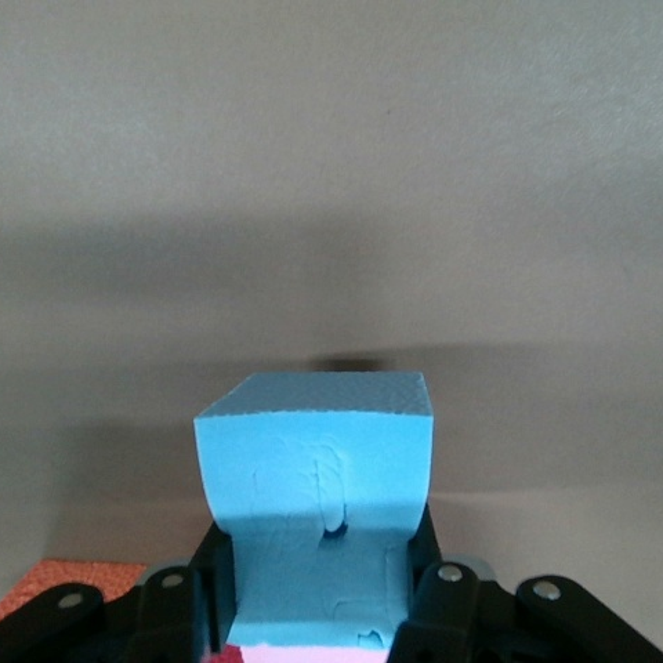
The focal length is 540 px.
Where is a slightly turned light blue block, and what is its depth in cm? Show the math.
Pixel: (315, 459)
Edges: (212, 509), (423, 509)
Size in pixels = 423 - 212 = 211 px
Physical size: about 5.3 cm
Depth = focal length * physical size / size in pixels = 540 * 5.3 / 211 = 13.6 cm
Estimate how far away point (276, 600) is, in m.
0.132
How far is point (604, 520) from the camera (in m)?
0.223
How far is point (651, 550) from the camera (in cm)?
22.5
